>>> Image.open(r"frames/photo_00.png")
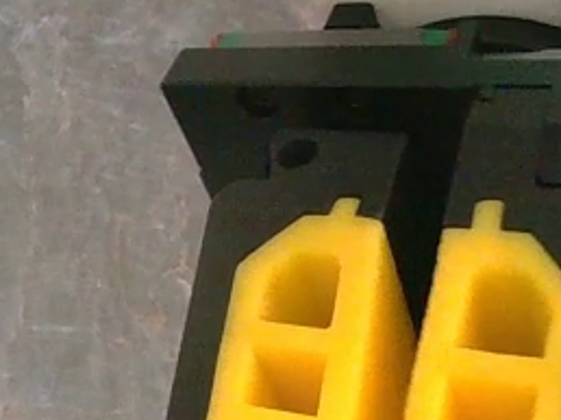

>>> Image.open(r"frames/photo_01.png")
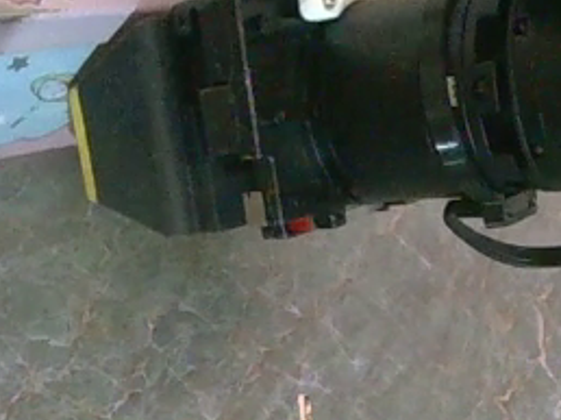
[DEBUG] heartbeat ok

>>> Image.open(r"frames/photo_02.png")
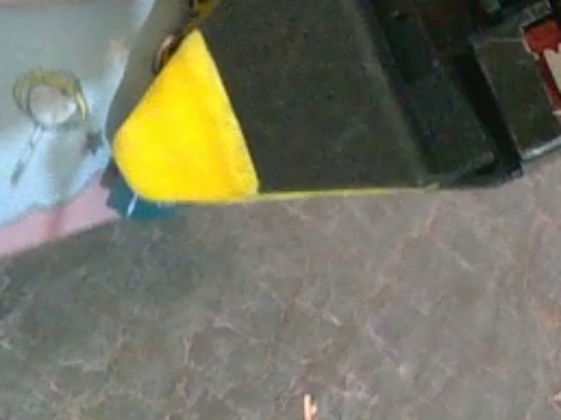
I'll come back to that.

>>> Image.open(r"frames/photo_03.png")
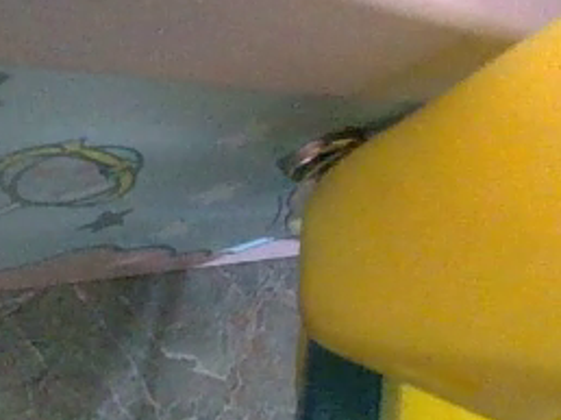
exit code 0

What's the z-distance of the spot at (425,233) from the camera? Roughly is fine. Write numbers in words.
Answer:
seven centimetres
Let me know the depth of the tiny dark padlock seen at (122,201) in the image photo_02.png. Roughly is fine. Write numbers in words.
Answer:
twenty-one centimetres
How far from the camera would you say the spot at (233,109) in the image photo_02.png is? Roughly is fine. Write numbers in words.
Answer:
seventeen centimetres
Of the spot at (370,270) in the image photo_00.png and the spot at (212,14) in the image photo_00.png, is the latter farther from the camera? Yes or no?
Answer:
yes
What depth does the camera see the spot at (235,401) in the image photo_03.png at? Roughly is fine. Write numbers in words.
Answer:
fourteen centimetres
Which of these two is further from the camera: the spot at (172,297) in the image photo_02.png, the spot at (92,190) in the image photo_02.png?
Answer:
the spot at (172,297) in the image photo_02.png
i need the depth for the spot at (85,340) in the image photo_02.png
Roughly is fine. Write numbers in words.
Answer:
twenty-five centimetres
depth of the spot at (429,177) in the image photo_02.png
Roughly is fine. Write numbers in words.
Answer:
seventeen centimetres
